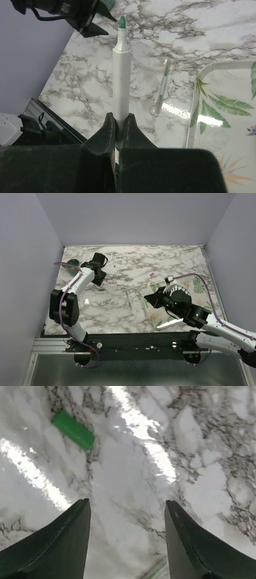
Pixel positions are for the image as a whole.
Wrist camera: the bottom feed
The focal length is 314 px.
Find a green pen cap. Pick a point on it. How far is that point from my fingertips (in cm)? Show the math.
Where the fingertips would meet: at (126, 509), depth ≈ 14.9 cm
Green pen cap: at (72, 429), depth ≈ 20.8 cm
Forward = object depth - fingertip depth = 20.8 - 14.9 = 5.9 cm
Right of the fingertips ≈ -3.8 cm
Down from the fingertips ≈ -4.5 cm
Total distance = sqrt(forward^2 + right^2 + down^2) = sqrt(5.9^2 + (-3.8)^2 + (-4.5)^2) = 8.3 cm
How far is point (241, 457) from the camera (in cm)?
27.3
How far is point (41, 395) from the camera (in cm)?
20.0
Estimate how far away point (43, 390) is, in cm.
19.9
